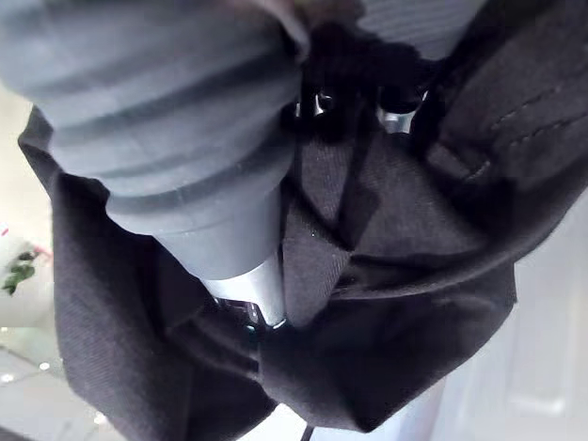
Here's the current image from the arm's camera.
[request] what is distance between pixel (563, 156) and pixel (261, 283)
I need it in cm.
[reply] about 7.6 cm
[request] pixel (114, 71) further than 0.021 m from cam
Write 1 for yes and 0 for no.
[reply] 1
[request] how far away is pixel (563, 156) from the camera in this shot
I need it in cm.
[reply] about 6.5 cm
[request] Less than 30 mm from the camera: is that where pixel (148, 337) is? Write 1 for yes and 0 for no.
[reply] 0
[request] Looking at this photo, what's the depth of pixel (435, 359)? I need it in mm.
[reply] about 94 mm
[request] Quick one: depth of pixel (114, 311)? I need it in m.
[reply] about 0.069 m
